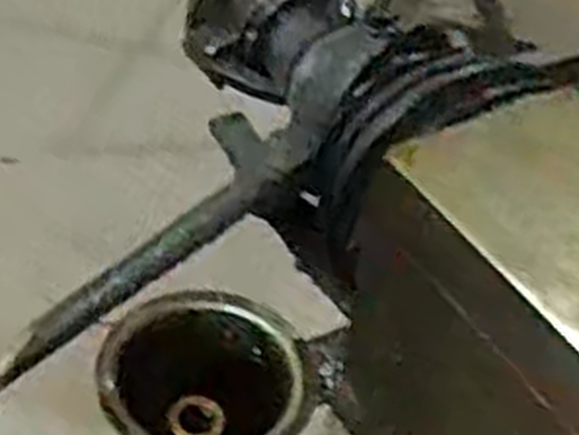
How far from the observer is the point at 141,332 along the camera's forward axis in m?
0.725

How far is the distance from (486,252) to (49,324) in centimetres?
19.8

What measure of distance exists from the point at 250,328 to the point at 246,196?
195mm

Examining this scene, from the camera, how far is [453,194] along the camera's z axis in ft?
1.578

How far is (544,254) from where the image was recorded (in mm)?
461

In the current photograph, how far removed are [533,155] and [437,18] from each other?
1306 mm

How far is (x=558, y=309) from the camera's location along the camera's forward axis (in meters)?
0.440

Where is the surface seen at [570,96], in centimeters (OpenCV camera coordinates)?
(12.8, -5.6, 54.1)

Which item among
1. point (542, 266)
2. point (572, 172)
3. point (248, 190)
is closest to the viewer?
point (542, 266)

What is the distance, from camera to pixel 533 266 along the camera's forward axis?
0.455 metres

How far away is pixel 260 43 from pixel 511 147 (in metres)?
0.203

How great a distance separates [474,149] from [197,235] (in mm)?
144

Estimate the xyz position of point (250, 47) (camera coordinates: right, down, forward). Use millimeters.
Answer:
(-23, -100, 663)

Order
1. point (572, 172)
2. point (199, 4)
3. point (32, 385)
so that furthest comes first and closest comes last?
point (32, 385) → point (199, 4) → point (572, 172)

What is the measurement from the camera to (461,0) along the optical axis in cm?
195.8

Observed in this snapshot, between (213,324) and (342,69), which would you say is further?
(213,324)

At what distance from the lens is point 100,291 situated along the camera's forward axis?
0.531 metres

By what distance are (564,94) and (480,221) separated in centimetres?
10.3

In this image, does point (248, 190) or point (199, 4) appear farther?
point (199, 4)

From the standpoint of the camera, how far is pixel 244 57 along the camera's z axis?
66.2 centimetres

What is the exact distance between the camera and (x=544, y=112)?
529 mm

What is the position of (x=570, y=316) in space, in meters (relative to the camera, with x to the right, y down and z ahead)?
(0.103, 0.036, 0.438)

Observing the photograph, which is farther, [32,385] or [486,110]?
[32,385]
